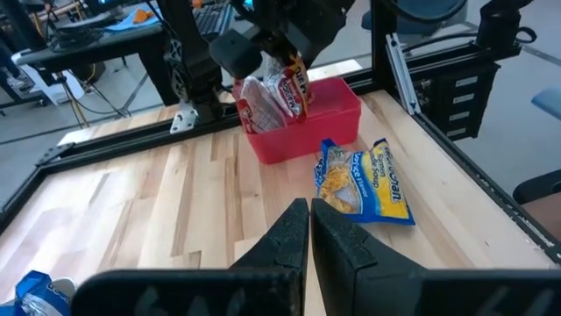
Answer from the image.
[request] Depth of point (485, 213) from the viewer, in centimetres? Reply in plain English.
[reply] Approximately 32.1 cm.
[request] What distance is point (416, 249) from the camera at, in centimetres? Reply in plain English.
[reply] Point (416, 249) sits about 30.6 cm away.
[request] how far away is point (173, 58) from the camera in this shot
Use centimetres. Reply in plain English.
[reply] Somewhere near 49.2 cm.
